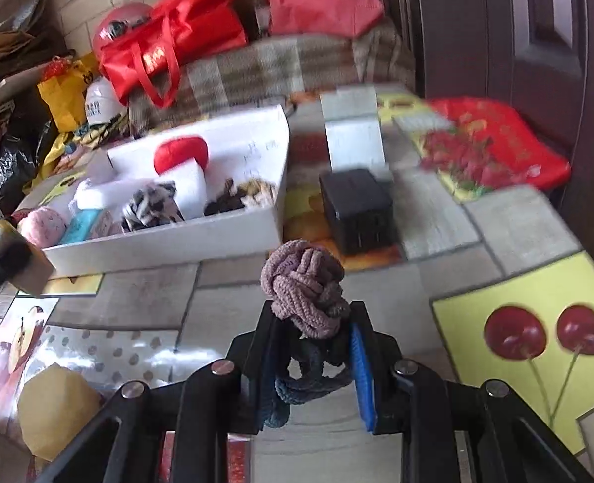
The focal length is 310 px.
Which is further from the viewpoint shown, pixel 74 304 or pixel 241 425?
pixel 74 304

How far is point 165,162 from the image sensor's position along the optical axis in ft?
1.021

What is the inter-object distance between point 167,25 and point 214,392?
2.488 feet

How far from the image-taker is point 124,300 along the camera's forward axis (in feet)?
0.702

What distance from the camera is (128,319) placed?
0.198 meters

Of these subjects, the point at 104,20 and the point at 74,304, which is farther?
the point at 104,20

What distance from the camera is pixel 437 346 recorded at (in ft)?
0.467

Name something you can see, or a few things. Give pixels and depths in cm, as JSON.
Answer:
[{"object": "black box", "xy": [357, 207], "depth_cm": 19.4}, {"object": "tray", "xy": [169, 244], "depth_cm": 21.8}]

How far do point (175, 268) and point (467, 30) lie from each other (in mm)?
740

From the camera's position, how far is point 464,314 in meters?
0.152

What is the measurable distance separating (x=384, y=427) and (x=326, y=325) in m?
0.040

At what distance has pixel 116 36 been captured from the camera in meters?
0.615

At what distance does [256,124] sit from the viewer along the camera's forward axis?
1.293ft

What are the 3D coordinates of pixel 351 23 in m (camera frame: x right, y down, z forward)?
(0.104, -0.440, 0.498)

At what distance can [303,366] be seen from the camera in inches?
4.23

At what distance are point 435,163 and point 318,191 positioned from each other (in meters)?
0.122

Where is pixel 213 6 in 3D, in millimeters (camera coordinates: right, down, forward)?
(-209, -554, 551)

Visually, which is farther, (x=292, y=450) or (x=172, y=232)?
(x=172, y=232)
